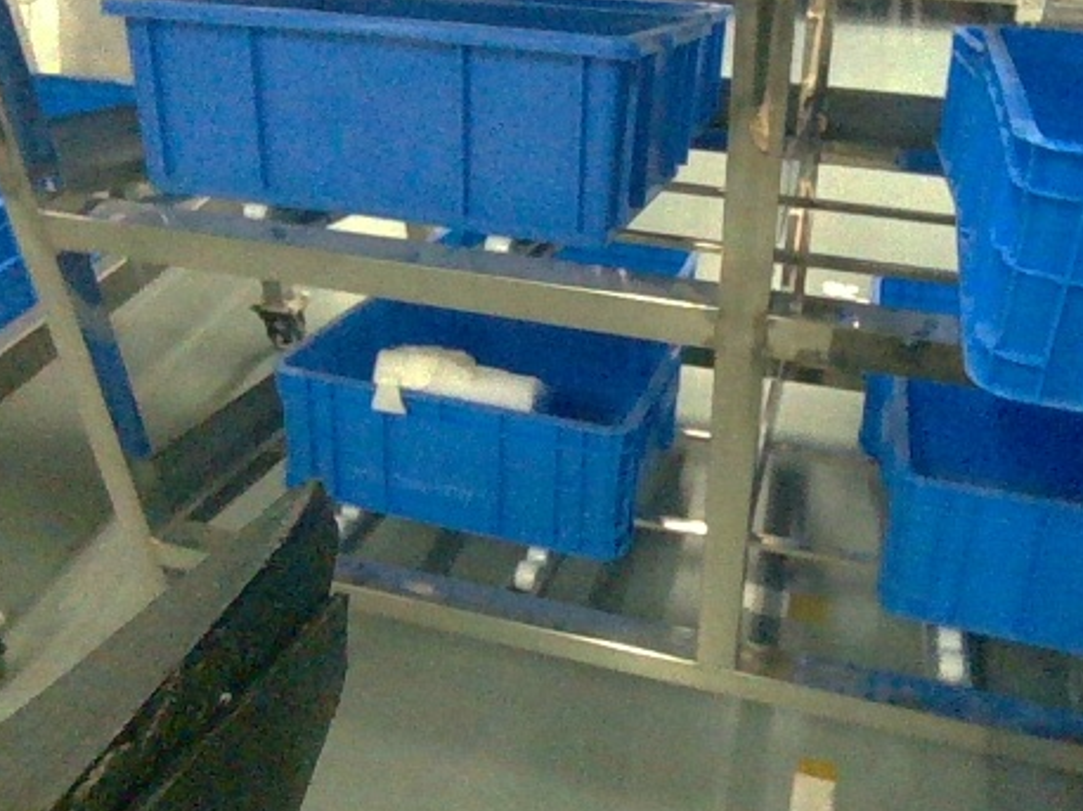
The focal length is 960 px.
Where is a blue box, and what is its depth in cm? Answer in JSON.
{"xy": [547, 478], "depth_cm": 101.6}
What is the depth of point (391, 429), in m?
1.04
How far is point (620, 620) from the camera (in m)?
0.97
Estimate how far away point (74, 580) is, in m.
1.34
